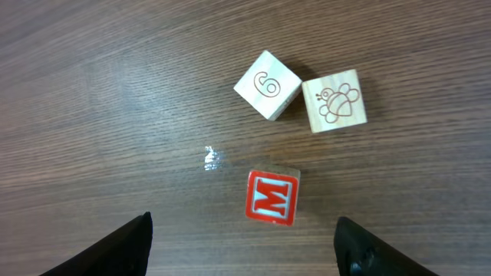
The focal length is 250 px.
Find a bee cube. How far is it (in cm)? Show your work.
Pixel: (334, 100)
Edge pixels: (306, 107), (362, 95)
Apparent span = sqrt((362 - 306)^2 + (107 - 95)^2) = 57 px
Real span: about 3.0 cm
Depth = focal length * real span / apparent span = 250 * 3.0 / 57 = 13.2 cm
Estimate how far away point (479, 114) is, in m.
0.146
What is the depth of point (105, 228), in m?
0.221
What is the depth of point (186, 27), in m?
0.192
